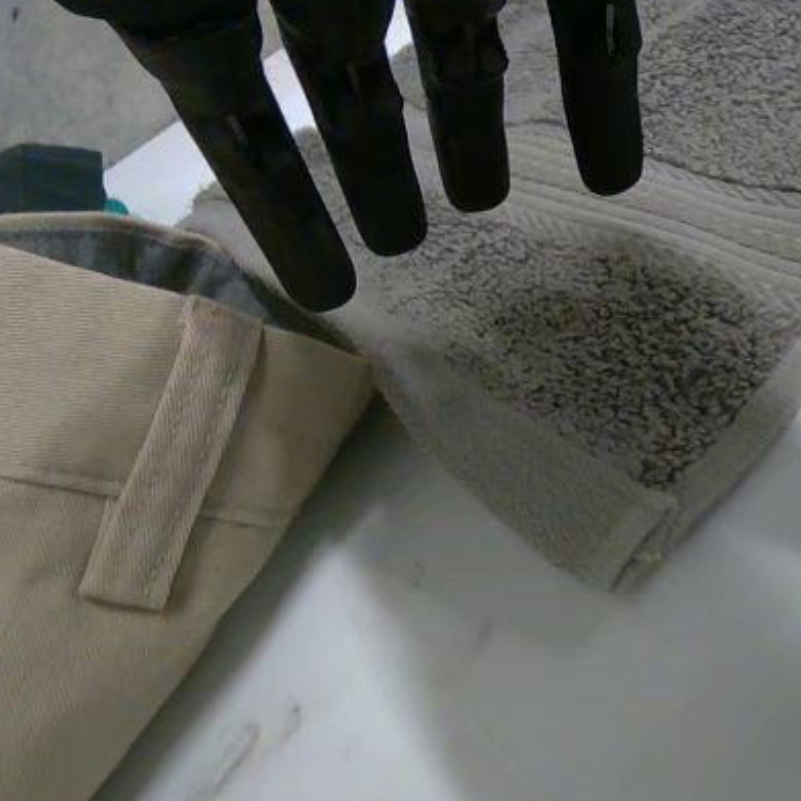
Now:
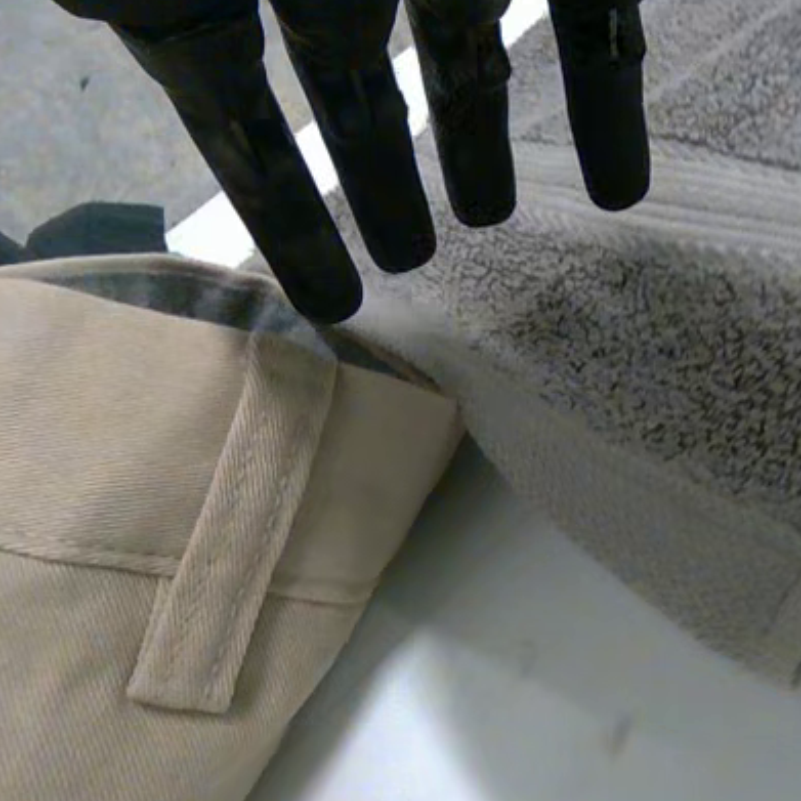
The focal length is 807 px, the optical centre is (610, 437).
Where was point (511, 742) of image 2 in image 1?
[399, 639]
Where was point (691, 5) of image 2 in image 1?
hidden
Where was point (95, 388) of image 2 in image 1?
[52, 338]
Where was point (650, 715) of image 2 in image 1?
[509, 618]
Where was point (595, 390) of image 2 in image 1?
[492, 354]
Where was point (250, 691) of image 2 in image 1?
[183, 594]
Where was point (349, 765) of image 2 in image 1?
[266, 658]
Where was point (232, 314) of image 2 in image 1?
[171, 271]
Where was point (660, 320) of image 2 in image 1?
[551, 296]
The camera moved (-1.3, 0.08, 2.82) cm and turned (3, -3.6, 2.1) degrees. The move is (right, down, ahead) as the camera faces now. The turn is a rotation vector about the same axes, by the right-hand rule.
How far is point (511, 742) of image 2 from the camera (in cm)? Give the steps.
Same point in image 1: (399, 639)
Lens distortion: small
Corrected for the turn = (399, 639) rotated by (-3, 3.6, -2.1) degrees = (458, 688)
Parallax in y = 688 − 742 = -54 px
Pixels from centre = 688 − 437 = 251 px
Depth = (focal length × move down − pixels from centre × move ahead) / parallax = (807 × 0.08 − 251 × 2.82) / (-54) = (64.56 − 707.82) / (-54) = -643.26 / (-54) = 11.9 cm
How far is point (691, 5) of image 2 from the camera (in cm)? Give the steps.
Same point in image 1: hidden, so can't triangulate
Depth ≈ 24.5 cm
